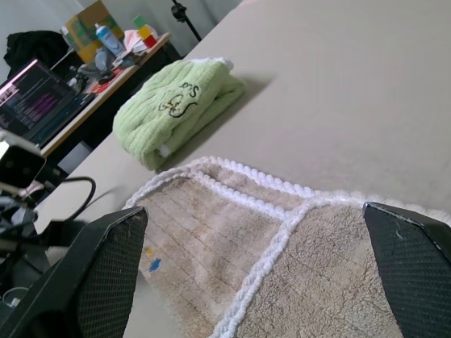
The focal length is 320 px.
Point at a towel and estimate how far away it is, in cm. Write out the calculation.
Location: (190, 92)
Edges: (124, 149), (227, 59)
Span in the image = √((227 - 124)² + (149 - 59)²) = 137 px
True span ≈ 15.9 cm
Distance = focal length · true span / span in the image = 320 · 15.9 / 137 = 37.1 cm
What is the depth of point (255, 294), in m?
0.180
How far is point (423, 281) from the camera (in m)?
0.071
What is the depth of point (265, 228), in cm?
21.2
